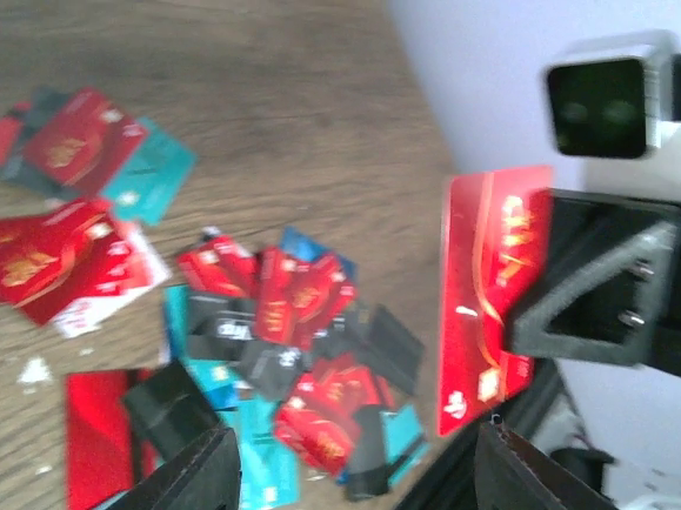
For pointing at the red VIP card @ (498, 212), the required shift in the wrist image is up.
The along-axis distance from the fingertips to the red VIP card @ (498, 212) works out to 6.7 centimeters.
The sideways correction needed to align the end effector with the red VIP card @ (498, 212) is 4.3 centimeters to the right.
